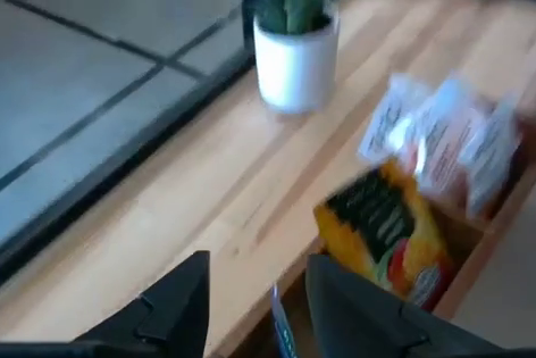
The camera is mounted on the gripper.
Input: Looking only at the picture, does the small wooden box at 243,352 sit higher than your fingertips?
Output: No.
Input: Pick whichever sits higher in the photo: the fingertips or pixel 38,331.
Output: The fingertips.
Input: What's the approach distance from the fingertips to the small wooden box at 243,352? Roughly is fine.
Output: 7 cm.
